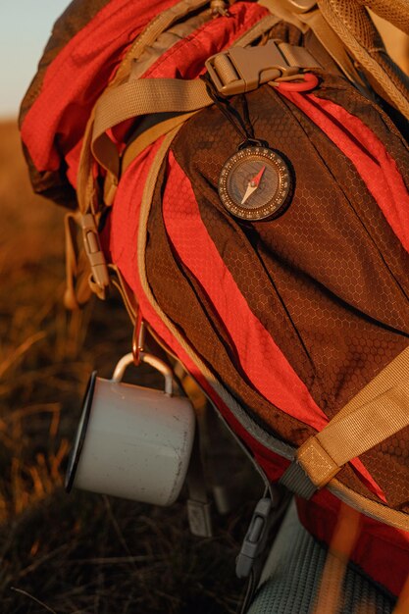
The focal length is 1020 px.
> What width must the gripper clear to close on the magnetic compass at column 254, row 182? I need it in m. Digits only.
0.046
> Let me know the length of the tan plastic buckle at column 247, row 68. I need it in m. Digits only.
0.057
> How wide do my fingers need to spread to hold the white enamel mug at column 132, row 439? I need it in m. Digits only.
0.079
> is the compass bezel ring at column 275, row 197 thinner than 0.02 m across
No.
